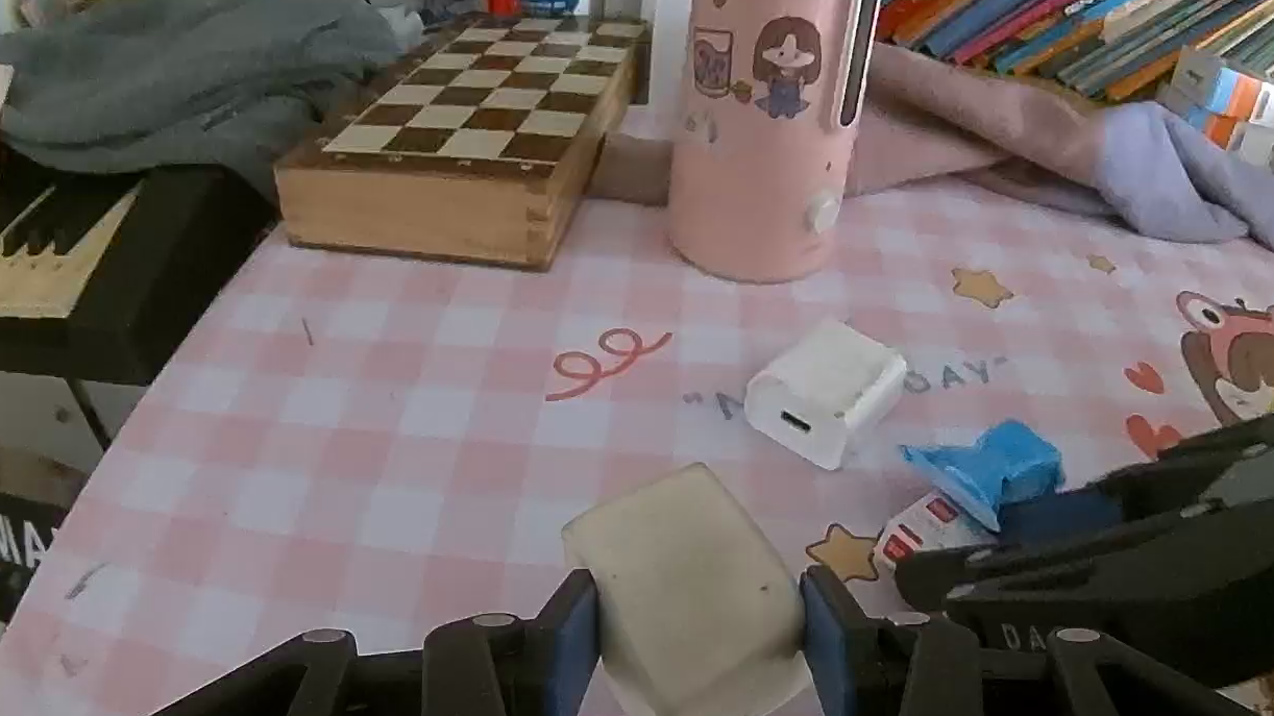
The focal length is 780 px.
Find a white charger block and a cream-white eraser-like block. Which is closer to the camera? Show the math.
White charger block: pixel (829, 390), depth: about 28.0 cm
Cream-white eraser-like block: pixel (702, 612), depth: about 13.9 cm
Depths: 13.9 < 28.0
Closer: cream-white eraser-like block
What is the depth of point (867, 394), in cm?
28.1
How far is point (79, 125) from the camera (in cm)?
33.9
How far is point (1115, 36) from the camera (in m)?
0.538
